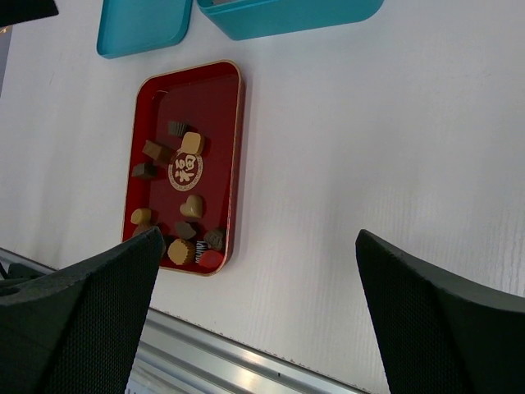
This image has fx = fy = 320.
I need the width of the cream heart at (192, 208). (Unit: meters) About 0.026 meters
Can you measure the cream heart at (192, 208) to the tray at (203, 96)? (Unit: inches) About 5.5 inches
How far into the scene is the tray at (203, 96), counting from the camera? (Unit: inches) About 15.5 inches
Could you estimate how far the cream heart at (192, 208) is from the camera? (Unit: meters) About 0.366 meters
